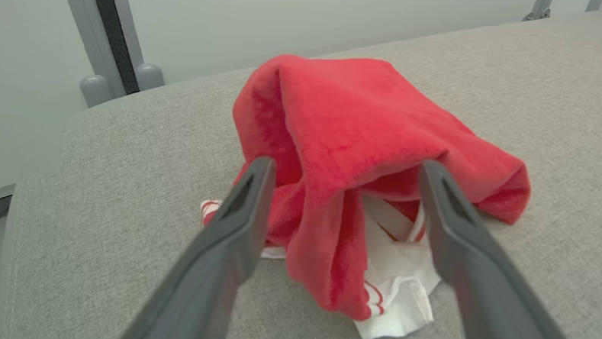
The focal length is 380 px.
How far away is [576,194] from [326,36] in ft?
1.984

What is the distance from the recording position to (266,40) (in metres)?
0.708

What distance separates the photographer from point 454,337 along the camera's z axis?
0.616 ft

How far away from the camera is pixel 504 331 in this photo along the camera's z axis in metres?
0.059

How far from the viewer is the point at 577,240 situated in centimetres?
22.6

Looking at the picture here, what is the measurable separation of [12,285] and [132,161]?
0.347 feet

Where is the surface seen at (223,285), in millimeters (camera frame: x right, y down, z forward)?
(-15, 22, 74)

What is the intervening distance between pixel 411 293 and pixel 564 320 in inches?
3.61

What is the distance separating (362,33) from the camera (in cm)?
79.0

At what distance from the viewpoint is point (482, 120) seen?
31.6 centimetres

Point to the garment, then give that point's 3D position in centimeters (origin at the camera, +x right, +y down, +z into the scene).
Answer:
(352, 123), at (1.7, -1.5, 12.2)

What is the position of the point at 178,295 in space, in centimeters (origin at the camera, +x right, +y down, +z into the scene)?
(-2.1, 2.2, 6.8)

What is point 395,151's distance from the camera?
11.5 cm

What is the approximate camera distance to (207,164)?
0.945ft

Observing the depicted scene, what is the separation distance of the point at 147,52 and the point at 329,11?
341 mm

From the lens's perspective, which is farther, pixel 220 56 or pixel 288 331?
pixel 220 56

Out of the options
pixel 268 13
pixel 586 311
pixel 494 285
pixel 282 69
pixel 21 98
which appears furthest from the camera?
pixel 268 13

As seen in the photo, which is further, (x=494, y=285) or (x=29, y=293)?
(x=29, y=293)
